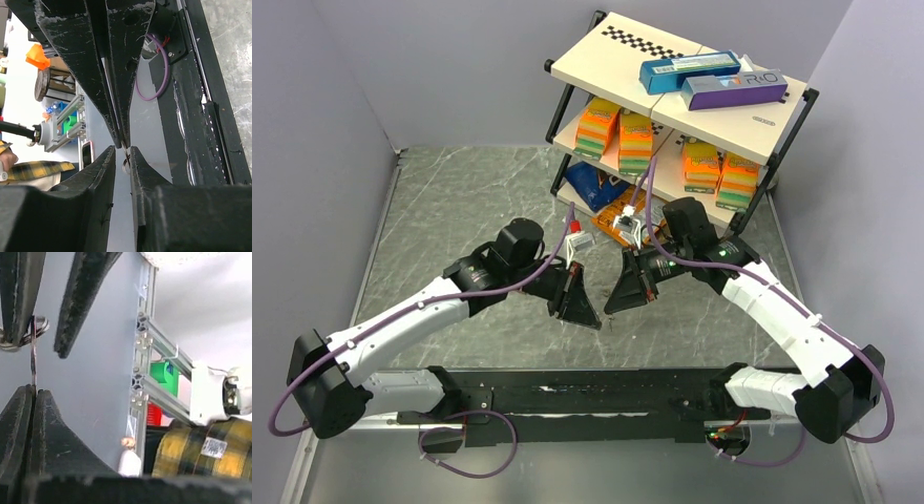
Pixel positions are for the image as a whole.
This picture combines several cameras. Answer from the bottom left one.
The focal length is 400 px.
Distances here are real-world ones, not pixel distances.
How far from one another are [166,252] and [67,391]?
1.333 ft

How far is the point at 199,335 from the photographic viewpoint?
5.671ft

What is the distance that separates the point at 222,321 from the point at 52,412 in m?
1.546

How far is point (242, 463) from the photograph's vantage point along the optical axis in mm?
966

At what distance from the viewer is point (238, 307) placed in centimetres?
150.0

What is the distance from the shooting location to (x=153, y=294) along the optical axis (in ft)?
2.939

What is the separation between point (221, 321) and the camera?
1.598 meters

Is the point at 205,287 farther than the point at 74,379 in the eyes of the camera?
Yes

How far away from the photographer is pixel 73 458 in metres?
0.085

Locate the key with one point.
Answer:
(33, 364)

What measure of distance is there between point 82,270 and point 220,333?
1661 millimetres

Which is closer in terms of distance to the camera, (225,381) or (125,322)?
(125,322)

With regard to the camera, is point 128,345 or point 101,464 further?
point 128,345

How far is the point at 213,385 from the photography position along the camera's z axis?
1005 mm

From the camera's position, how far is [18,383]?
0.485 m

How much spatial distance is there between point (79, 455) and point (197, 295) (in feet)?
4.613

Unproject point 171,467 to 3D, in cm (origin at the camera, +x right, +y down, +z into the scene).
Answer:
(10.3, 21.1, 100.1)

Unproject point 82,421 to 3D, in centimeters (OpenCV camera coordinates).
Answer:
(-6.7, 6.6, 61.4)
